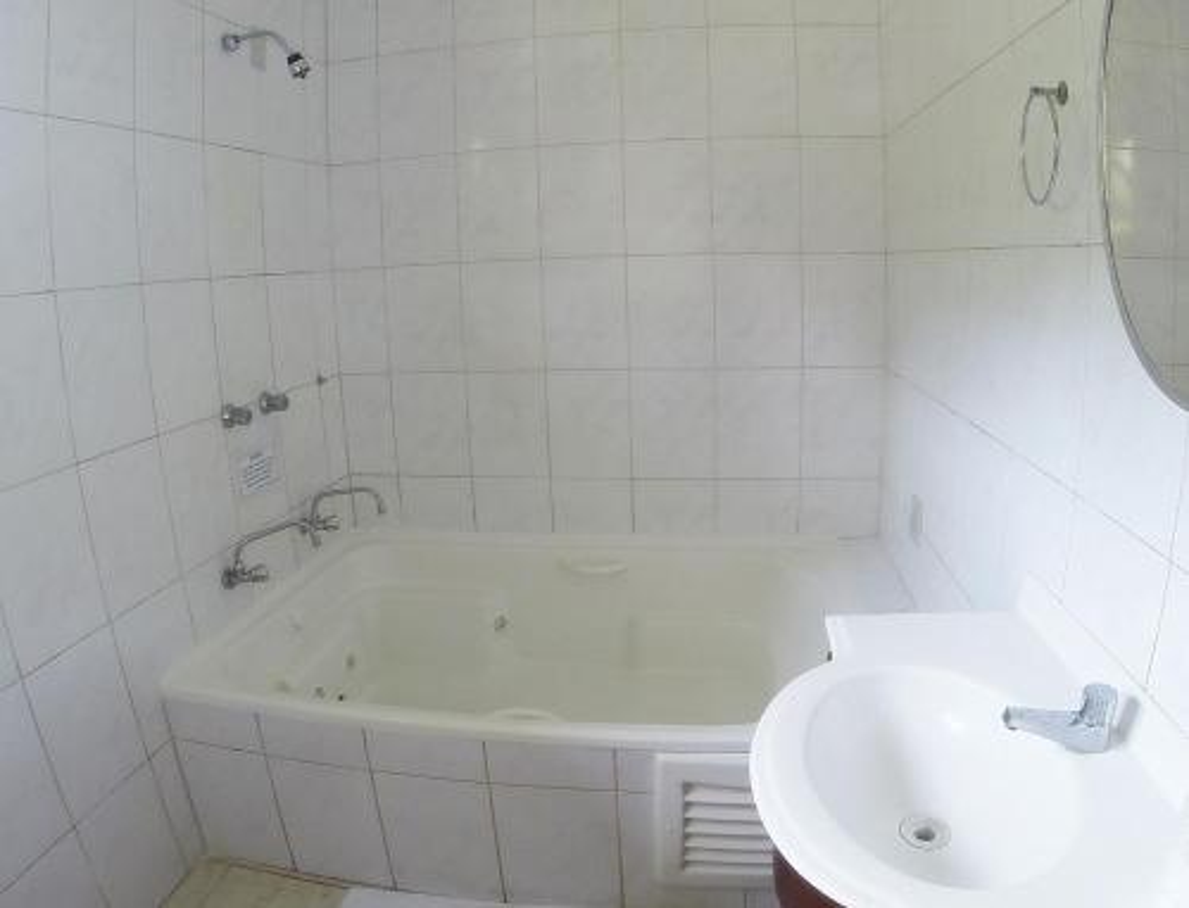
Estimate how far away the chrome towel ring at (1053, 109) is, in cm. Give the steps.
Edge pixels: (1049, 83), (1033, 205)
Actual size ≈ 18.2 cm
Apparent size = √((1049 − 1033)² + (205 − 83)²) = 123 px
Focal length ≈ 720 px
Depth = focal length × actual size / apparent size = 720 × 18.2 / 123 = 106.5 cm
